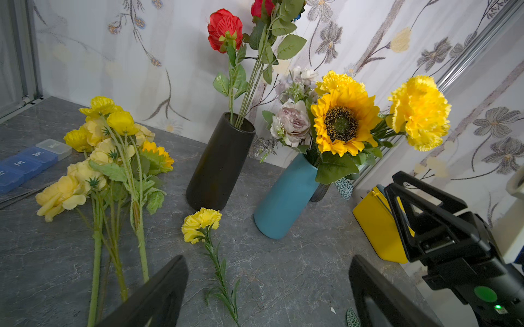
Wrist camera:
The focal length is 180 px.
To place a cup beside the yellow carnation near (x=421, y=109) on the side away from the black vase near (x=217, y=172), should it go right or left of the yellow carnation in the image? Right
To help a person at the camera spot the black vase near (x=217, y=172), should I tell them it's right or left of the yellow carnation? Left
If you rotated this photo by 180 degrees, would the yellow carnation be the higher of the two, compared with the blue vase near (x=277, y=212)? No
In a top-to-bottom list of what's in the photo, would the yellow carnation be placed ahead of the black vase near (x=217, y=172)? Yes
